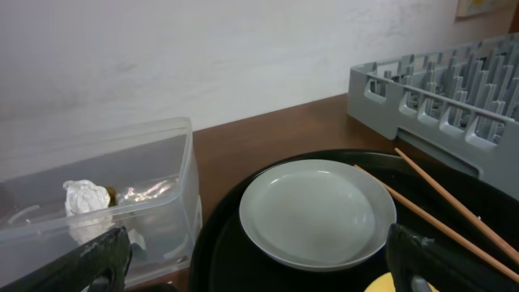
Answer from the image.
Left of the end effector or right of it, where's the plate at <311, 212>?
Confirmed: right.
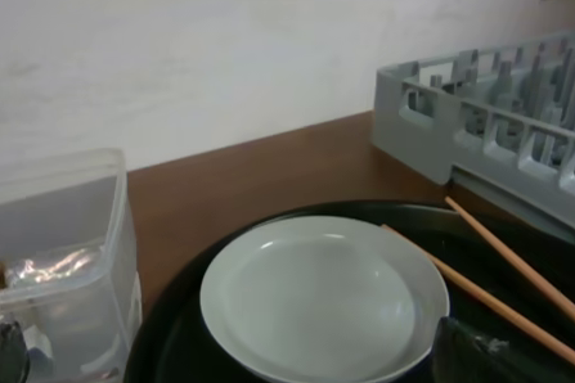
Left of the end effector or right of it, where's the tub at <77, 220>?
Confirmed: left.
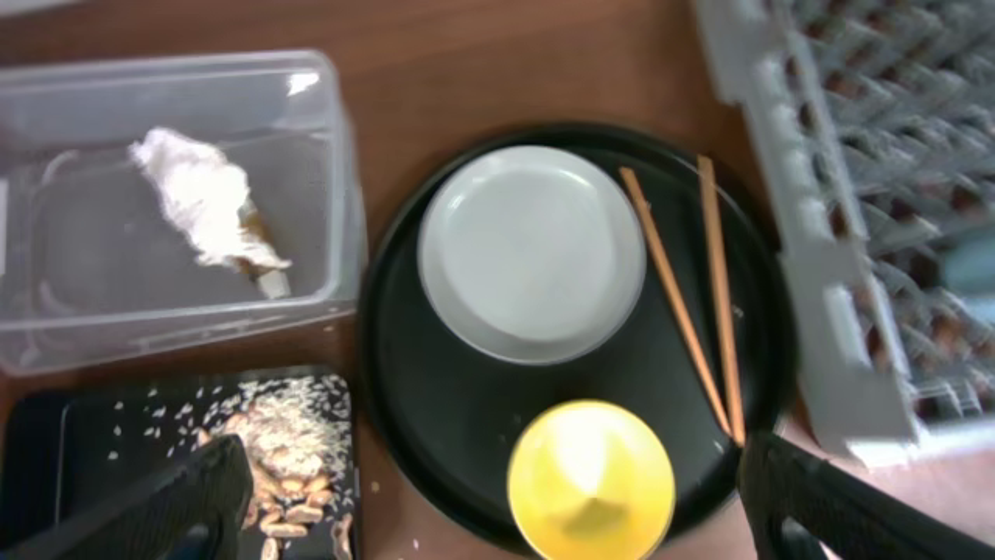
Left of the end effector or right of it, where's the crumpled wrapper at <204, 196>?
Confirmed: left.
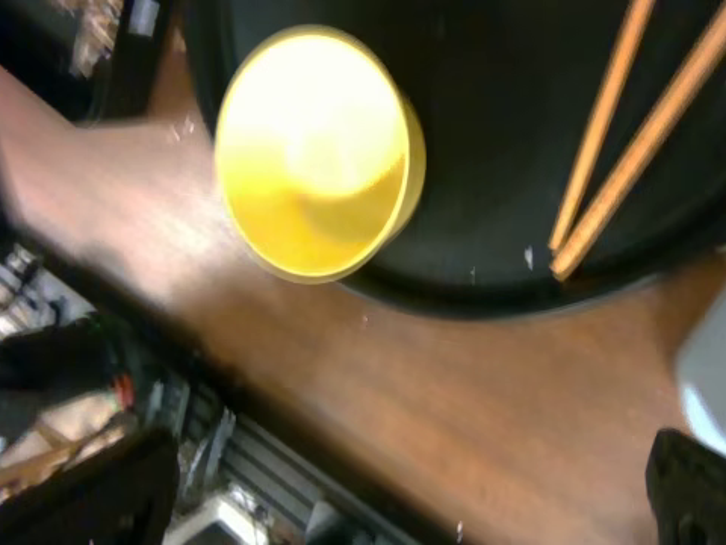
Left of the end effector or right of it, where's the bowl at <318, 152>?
Confirmed: left.
